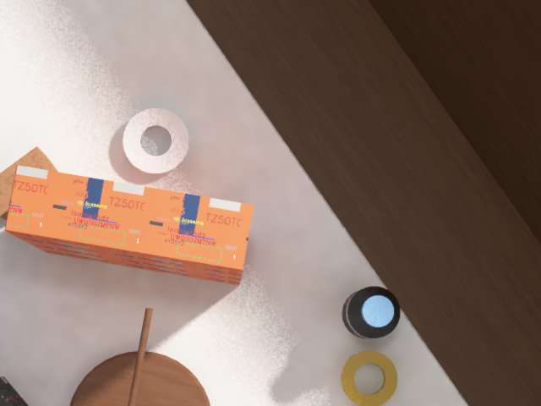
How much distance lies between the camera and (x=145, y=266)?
1.415 meters

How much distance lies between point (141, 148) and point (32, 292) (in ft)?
0.607

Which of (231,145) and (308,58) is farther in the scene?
(308,58)

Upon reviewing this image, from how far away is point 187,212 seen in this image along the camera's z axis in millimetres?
1213

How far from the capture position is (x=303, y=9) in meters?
2.348

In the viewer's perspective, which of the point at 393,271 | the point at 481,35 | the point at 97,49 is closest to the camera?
the point at 97,49

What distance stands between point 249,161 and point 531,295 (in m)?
0.932

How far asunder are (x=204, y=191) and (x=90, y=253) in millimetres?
197

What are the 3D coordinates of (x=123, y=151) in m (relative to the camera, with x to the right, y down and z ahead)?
(-0.152, -0.053, 1.509)

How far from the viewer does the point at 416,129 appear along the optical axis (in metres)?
2.334

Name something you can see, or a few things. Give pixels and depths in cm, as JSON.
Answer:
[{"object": "bottle", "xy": [371, 312], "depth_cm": 138.3}]

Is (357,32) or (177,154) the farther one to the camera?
(357,32)

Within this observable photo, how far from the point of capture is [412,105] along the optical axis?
2.338 meters

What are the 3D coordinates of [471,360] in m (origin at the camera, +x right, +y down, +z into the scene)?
(0.317, 0.249, 2.300)

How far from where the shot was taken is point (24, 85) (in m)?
1.513

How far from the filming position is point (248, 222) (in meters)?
1.214

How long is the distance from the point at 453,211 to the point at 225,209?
115.6cm

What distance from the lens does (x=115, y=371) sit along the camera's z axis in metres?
1.473
